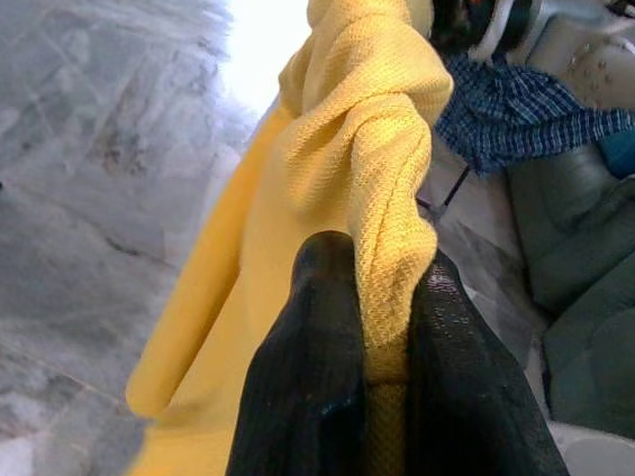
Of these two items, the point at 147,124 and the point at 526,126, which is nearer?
the point at 526,126

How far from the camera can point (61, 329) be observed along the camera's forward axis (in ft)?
2.813

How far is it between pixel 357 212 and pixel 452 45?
327 millimetres

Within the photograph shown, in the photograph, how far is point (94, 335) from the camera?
2.871 ft

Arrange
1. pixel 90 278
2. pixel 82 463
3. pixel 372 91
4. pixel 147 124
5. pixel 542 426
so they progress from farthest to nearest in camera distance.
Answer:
1. pixel 147 124
2. pixel 90 278
3. pixel 82 463
4. pixel 372 91
5. pixel 542 426

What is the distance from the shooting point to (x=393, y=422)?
0.210 ft

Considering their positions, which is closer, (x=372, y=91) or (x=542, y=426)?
(x=542, y=426)

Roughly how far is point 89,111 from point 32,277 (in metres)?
0.531

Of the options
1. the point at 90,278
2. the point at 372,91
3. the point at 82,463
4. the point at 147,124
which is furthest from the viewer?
the point at 147,124

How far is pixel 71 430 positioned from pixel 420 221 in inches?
34.46

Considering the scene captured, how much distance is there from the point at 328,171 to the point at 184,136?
1.316m

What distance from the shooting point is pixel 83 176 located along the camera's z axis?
1078 millimetres

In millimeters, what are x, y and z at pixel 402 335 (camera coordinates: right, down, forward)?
(13, 14, 66)

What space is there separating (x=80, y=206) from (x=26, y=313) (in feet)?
0.895

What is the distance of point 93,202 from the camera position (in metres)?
1.046

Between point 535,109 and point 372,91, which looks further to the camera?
point 535,109

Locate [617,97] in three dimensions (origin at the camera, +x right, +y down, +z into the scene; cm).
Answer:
(22.5, -10.6, 32.8)

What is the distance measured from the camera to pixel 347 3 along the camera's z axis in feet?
0.340

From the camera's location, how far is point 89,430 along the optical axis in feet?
2.559

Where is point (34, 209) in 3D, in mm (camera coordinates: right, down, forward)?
(-594, -61, 978)

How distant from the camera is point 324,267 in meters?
0.071

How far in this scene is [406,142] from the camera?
0.261ft

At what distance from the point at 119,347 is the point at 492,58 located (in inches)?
31.99
